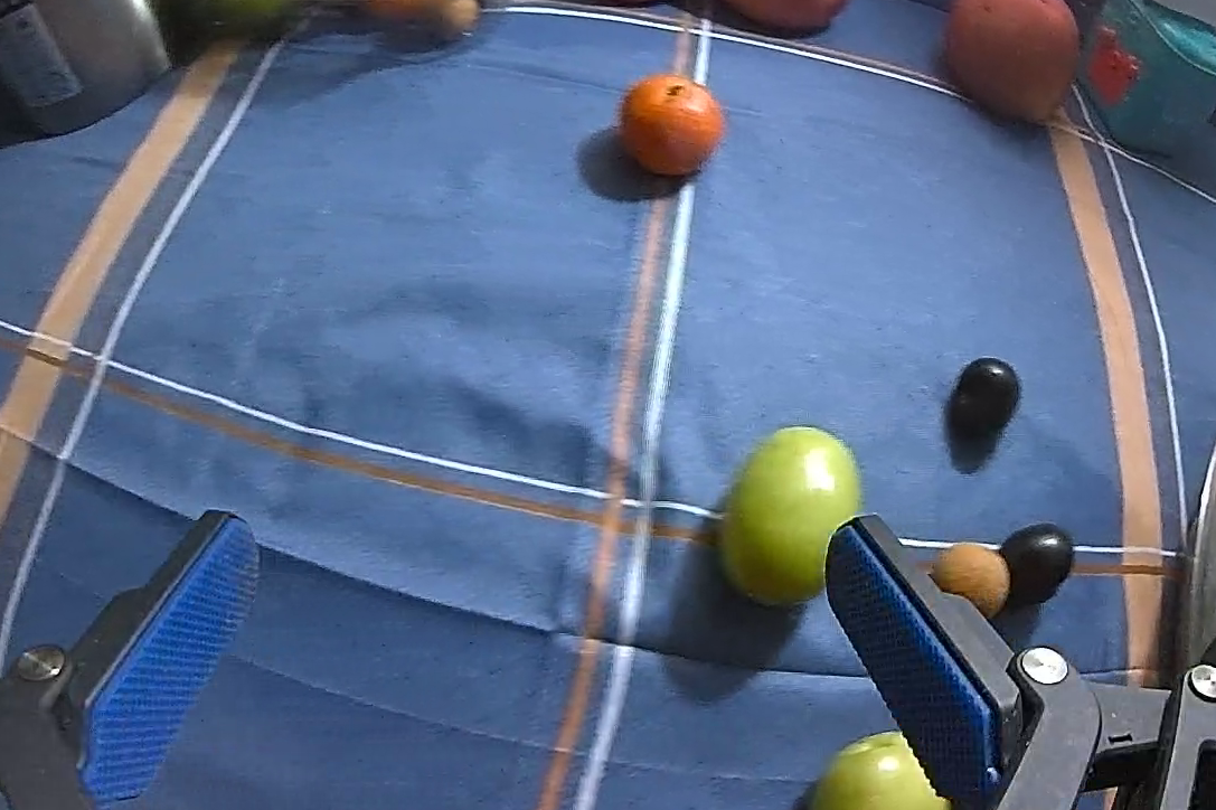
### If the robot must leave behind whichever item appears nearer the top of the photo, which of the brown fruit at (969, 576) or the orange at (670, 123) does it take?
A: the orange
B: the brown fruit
B

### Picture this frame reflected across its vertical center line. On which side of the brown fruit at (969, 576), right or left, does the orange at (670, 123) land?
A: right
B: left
A

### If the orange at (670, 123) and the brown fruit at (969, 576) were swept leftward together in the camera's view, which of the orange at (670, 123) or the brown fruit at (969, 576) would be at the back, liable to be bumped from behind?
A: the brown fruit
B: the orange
A

